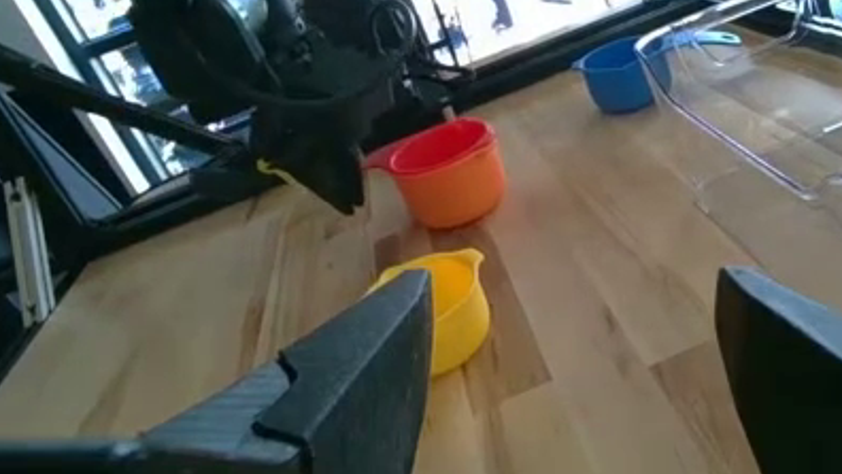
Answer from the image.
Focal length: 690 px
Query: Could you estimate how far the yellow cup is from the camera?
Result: 40.7 centimetres
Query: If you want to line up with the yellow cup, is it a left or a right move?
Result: left
